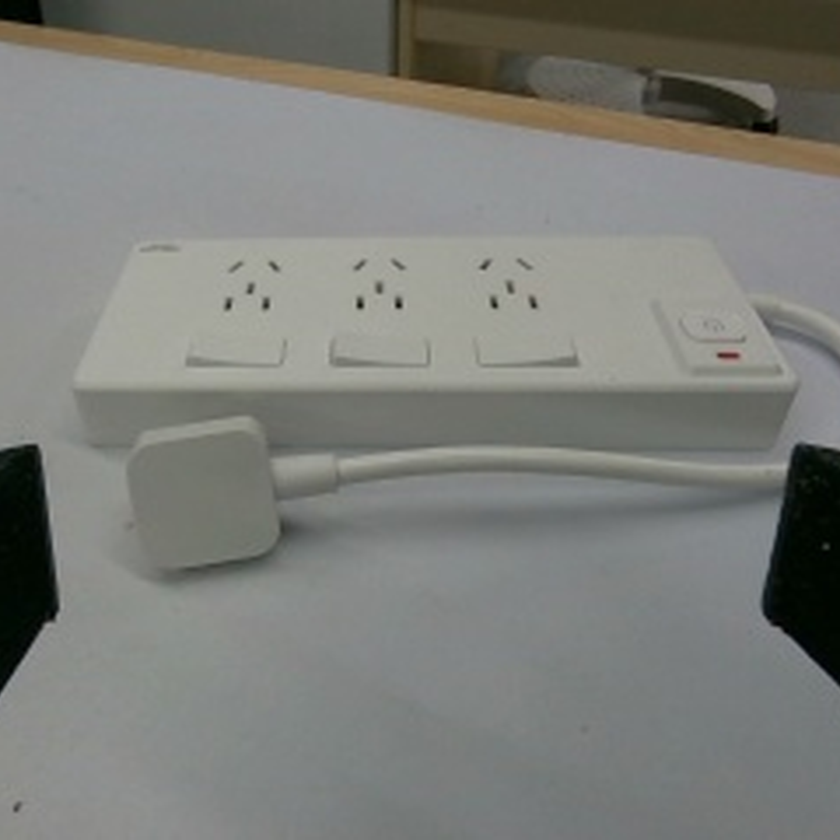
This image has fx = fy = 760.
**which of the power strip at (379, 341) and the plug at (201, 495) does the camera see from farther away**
I think the power strip.

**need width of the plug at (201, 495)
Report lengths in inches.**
About 1.4 inches across.

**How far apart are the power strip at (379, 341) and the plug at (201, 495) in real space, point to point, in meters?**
Roughly 0.076 meters.

